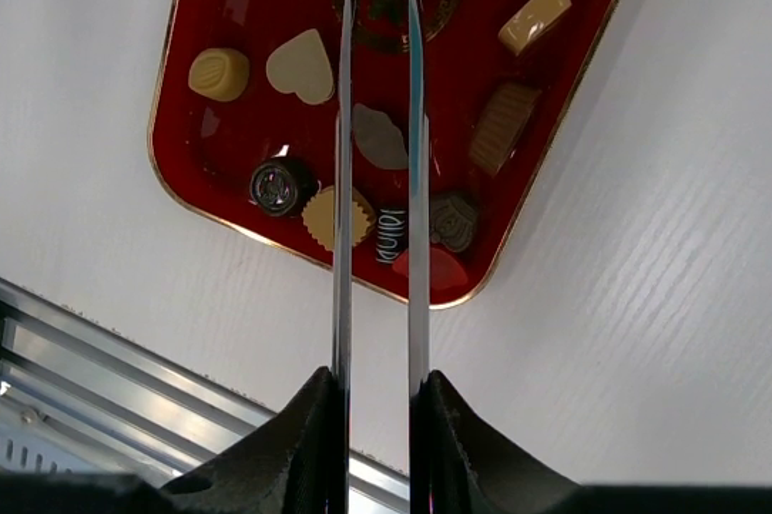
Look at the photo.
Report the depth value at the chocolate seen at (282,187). 24.7 centimeters or so.
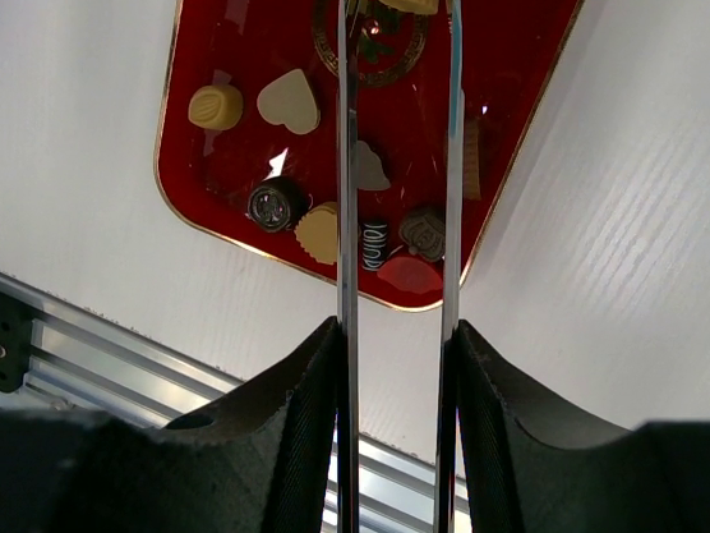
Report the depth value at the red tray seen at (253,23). 23.6 centimeters or so.
